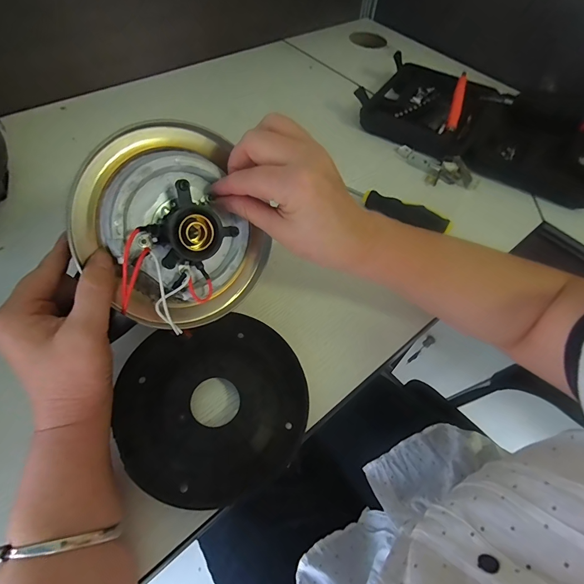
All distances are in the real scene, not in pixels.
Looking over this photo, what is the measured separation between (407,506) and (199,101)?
0.643 metres

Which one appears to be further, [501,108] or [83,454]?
[501,108]

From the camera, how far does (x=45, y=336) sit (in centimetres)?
20.2

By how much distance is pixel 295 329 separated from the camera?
33.3 cm

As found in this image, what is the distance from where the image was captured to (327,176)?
0.733 feet

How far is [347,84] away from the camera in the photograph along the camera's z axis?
24.19 inches

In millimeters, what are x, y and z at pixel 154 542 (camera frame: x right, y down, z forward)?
(-93, 170, 237)

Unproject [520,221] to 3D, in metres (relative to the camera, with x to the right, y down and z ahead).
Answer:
(0.299, -0.092, 0.449)

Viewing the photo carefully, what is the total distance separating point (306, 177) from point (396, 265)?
9.9 cm

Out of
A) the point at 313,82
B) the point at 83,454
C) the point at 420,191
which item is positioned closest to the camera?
the point at 83,454

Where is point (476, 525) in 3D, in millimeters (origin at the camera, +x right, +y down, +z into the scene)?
(119, 150, 223)

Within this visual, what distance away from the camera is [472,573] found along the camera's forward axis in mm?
202

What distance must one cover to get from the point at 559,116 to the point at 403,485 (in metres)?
0.570

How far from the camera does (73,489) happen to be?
20.3cm

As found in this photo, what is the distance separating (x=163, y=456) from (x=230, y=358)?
8.8 cm

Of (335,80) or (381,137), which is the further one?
(335,80)

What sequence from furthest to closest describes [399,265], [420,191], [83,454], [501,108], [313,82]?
[313,82] > [501,108] > [420,191] > [399,265] > [83,454]

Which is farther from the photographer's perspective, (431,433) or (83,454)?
(431,433)

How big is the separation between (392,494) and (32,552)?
385mm

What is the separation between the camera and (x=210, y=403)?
0.290 meters

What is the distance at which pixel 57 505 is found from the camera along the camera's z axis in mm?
195

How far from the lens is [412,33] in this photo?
0.761 meters

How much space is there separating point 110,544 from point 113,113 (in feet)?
1.742
